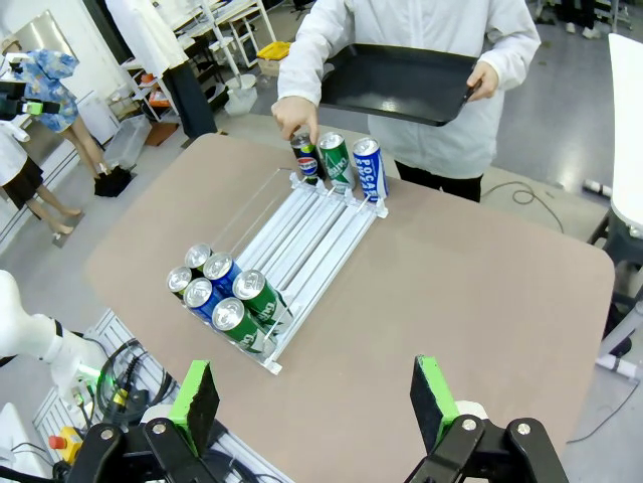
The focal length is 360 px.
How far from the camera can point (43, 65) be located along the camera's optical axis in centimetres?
177.3

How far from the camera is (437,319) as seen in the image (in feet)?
1.85

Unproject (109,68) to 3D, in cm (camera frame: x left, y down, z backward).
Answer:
(247.5, -211.3, -333.2)

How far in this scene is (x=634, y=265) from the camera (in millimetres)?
1274

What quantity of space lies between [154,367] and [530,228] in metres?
0.91

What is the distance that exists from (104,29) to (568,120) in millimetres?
4503

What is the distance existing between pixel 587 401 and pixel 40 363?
3209mm

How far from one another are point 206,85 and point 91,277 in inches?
107.88

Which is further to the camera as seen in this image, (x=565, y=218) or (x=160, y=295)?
(x=565, y=218)

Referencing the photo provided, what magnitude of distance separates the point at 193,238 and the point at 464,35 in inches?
29.87

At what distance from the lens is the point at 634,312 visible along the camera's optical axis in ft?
2.82

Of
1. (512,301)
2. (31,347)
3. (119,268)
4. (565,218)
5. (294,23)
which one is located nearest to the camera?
(512,301)

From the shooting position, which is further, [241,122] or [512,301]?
[241,122]

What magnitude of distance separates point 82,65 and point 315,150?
13.048 feet

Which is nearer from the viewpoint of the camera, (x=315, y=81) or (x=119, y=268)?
(x=315, y=81)

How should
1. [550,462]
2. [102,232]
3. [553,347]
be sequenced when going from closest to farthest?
1. [550,462]
2. [553,347]
3. [102,232]

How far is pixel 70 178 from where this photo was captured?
3.37 m

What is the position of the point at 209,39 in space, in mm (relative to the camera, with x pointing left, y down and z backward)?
(1025, -1919, -2809)

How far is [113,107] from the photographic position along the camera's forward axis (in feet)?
10.97

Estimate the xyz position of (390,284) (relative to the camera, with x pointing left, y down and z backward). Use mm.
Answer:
(-118, 57, -625)

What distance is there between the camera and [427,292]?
596 millimetres

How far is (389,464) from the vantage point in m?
0.46

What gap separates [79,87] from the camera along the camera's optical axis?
312.9 centimetres
